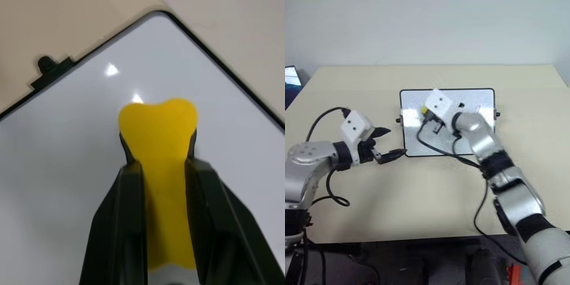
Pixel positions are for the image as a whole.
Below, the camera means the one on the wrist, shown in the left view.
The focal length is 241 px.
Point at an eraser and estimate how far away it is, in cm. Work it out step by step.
Pixel: (158, 136)
Endpoints: (158, 104), (160, 267)
Span in the image = √((160 − 158)² + (267 − 104)²) = 163 px
Real span ≈ 6.8 cm
Distance from the camera = focal length × real span ÷ span in the image = 241 × 6.8 ÷ 163 = 10.1 cm
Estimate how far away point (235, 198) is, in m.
0.073
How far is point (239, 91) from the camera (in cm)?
12.6
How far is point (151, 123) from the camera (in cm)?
10.5
